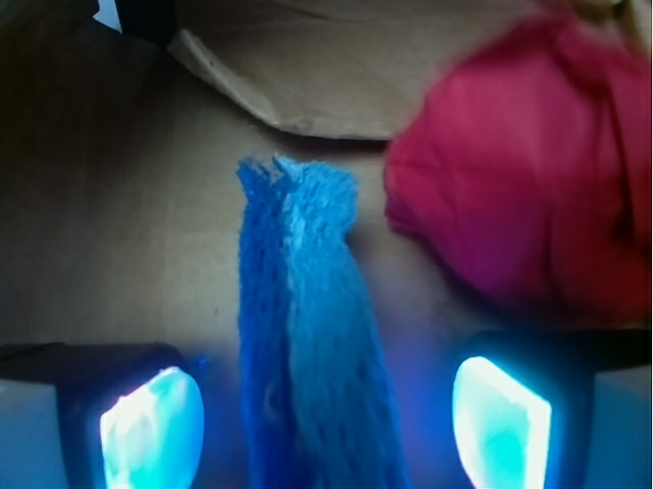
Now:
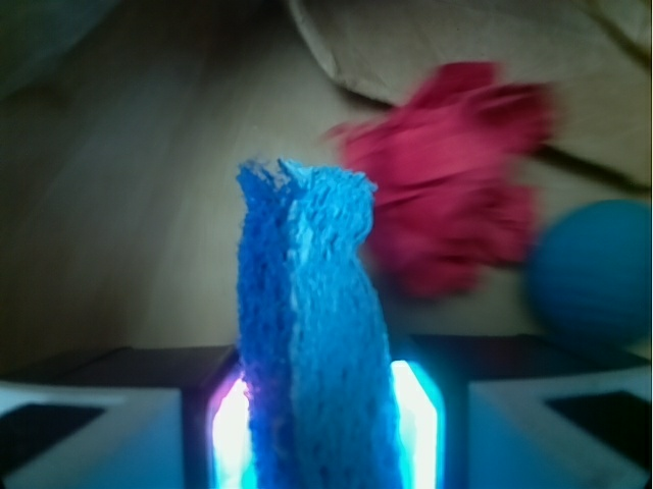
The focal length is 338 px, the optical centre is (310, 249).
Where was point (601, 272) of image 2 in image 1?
out of view
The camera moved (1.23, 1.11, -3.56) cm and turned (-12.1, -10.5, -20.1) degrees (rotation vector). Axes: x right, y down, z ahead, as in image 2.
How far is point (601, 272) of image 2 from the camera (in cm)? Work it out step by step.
Same point in image 1: out of view, so can't triangulate
Depth by eye ~ 8.0 cm
